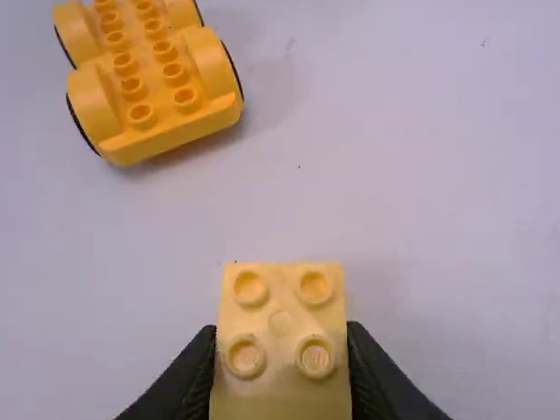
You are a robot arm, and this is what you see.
### Quick one: depth of the light-yellow block at (280, 346) (cm)? Digits only.
8

### Quick one: depth of the surface at (227, 16) (cm)? Digits only.
19

### Quick one: depth of the surface at (509, 219) (cm)? Digits only.
12

### Quick one: depth of the surface at (97, 397) (cm)? Digits only.
10

### Quick one: depth of the surface at (131, 383) (cm)? Digits only.
10

### Quick one: depth of the surface at (443, 58) (cm)? Digits only.
16

### How far off is the light-yellow block at (280, 346) from the surface at (227, 16) (cm)? Digits only.
17

